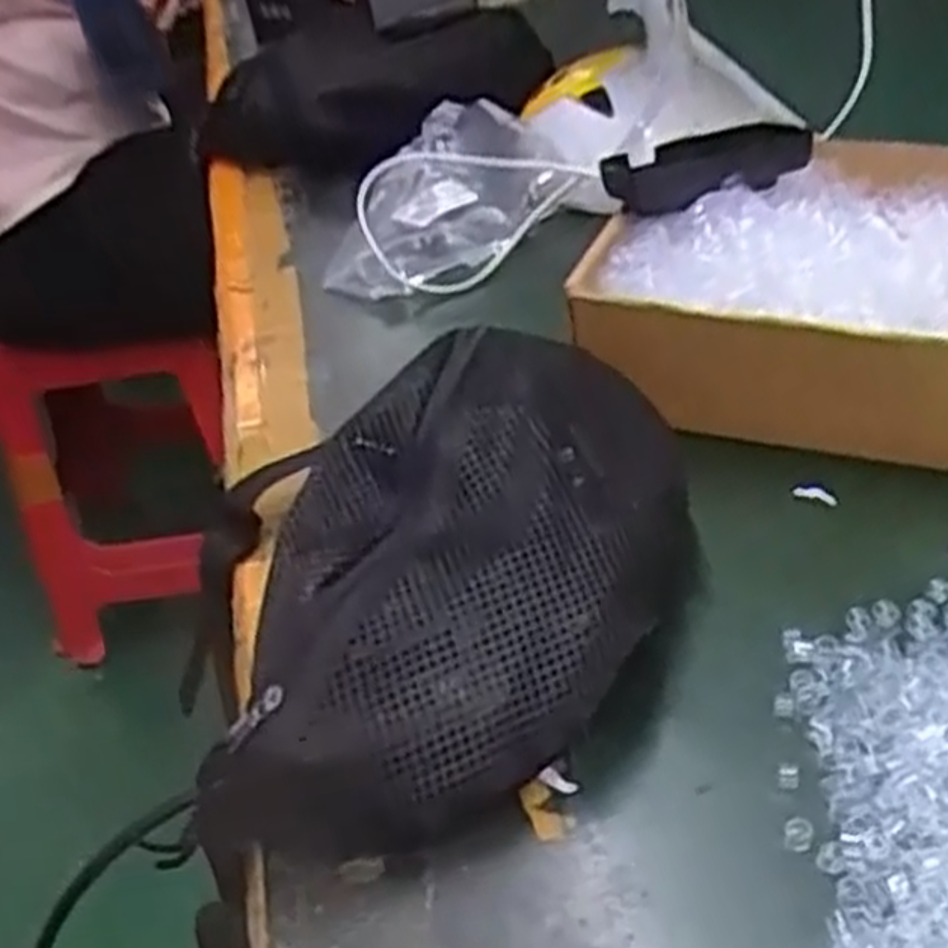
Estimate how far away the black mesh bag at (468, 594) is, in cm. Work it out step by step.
Edge pixels: (502, 327), (337, 860)
True span ≈ 22.6 cm
Span in pixels = √((502 - 337)² + (860 - 327)²) = 558 px
Focal length ≈ 1170 px
Distance from the camera = focal length × true span / span in pixels = 1170 × 22.6 / 558 = 47.4 cm
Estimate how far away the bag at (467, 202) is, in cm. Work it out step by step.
Edge pixels: (347, 296), (522, 121)
True span ≈ 16.4 cm
Span in pixels = √((522 - 347)² + (296 - 121)²) = 247 px
Distance from the camera = focal length × true span / span in pixels = 1170 × 16.4 / 247 = 77.7 cm
